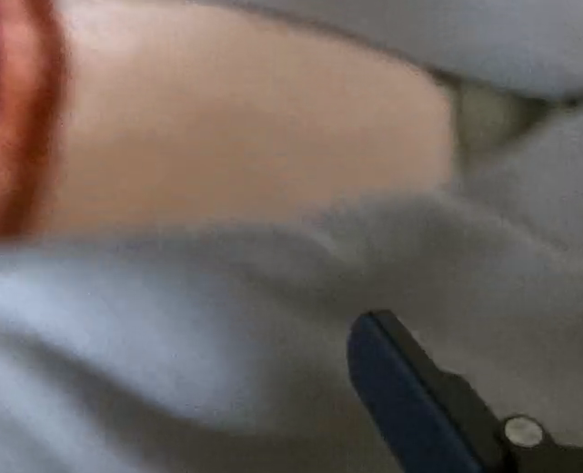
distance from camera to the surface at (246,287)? 16.1 centimeters
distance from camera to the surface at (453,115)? 23.3 centimeters
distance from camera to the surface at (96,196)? 17.4 centimeters
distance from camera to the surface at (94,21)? 20.6 centimeters
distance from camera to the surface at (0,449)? 13.2 centimeters
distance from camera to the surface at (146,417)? 14.6 centimeters
